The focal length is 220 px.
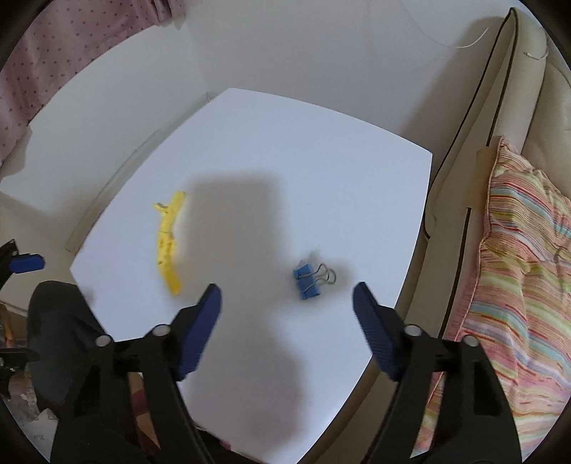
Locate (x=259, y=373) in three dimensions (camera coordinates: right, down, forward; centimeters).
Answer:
(-2.1, 11.4, 14.9)

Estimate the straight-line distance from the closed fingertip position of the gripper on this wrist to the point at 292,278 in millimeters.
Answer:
53

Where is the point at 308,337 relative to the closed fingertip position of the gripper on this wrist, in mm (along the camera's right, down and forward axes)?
(17, 47, 32)

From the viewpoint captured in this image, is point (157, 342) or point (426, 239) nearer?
point (157, 342)

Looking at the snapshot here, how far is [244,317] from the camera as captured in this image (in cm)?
17.0

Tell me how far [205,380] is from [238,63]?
114.8 centimetres

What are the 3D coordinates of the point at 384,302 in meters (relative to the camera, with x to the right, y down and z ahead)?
(0.085, 0.061, 0.169)

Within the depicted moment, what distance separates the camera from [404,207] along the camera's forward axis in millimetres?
207

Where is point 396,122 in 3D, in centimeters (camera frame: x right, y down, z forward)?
(43.2, -42.8, 70.3)

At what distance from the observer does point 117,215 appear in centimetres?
22.1

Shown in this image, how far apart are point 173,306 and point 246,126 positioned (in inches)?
9.34

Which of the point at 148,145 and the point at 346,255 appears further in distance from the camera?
the point at 148,145

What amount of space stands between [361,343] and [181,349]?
0.471ft

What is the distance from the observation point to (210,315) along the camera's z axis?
0.091 m

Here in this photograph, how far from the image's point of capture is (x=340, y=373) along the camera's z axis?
0.146m

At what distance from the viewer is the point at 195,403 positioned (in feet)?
0.444

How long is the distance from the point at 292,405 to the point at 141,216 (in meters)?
0.248

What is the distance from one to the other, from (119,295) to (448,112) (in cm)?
94.9

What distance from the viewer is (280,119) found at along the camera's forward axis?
273 millimetres

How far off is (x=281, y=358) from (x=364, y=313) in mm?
97

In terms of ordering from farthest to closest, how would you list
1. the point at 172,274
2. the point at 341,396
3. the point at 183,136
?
the point at 183,136 > the point at 172,274 > the point at 341,396

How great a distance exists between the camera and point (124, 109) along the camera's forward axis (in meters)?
0.706

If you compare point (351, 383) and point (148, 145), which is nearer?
point (351, 383)

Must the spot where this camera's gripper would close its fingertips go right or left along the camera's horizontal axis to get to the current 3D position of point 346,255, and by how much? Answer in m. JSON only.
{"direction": "right", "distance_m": 0.053}

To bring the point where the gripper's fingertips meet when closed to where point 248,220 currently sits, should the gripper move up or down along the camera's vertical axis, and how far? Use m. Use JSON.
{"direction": "up", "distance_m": 0.047}

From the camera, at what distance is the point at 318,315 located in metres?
0.168

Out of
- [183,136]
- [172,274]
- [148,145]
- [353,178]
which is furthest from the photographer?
[148,145]
